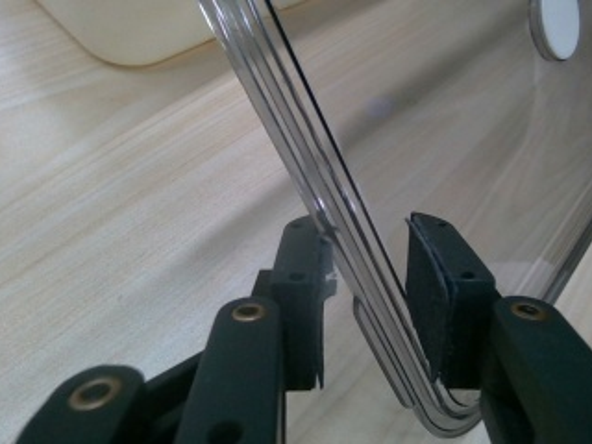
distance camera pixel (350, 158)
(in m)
Around 0.20 m

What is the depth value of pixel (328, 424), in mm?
Around 136 mm

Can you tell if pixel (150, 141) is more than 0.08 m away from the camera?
Yes

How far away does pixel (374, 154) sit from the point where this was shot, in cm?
Around 20 cm

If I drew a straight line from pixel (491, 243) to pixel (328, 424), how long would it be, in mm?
Around 110 mm

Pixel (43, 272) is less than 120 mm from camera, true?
No

